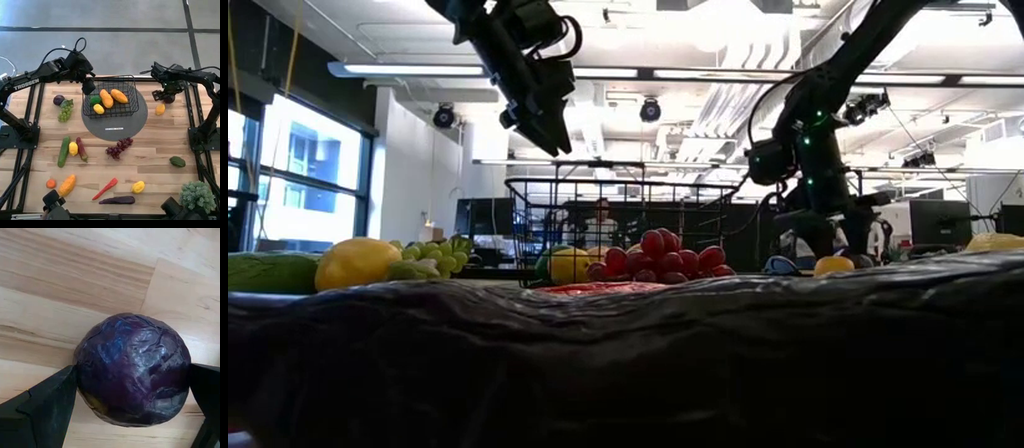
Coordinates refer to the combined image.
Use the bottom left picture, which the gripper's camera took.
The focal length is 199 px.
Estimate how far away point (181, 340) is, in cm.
10.6
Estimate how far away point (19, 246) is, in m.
0.106
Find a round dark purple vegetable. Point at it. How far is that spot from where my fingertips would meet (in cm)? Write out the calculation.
Where the fingertips would meet: pixel (134, 372), depth: about 10.9 cm
Round dark purple vegetable: pixel (133, 368), depth: about 8.8 cm
Forward = object depth - fingertip depth = 8.8 - 10.9 = -2.1 cm
Right of the fingertips: about -0.2 cm
Down from the fingertips: about -0.5 cm
Total distance = sqrt(forward^2 + right^2 + down^2) = sqrt((-2.1)^2 + (-0.2)^2 + (-0.5)^2) = 2.2 cm
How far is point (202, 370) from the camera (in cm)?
9.0
